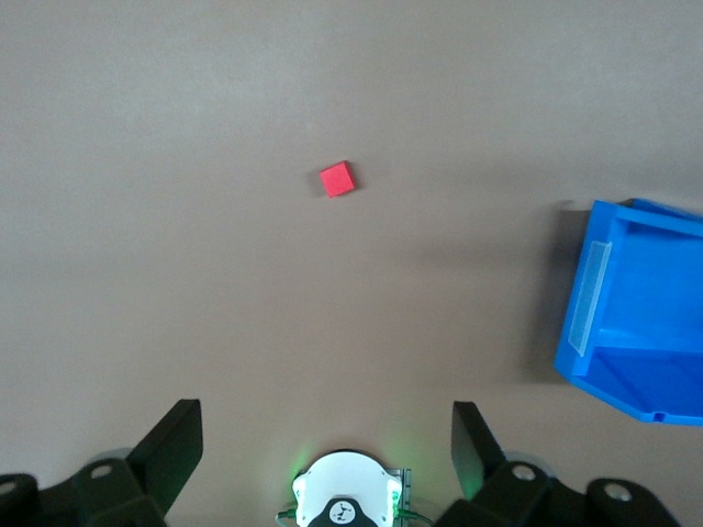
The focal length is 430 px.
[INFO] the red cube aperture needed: 4 centimetres
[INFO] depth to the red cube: 54 centimetres
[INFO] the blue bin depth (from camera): 62 centimetres
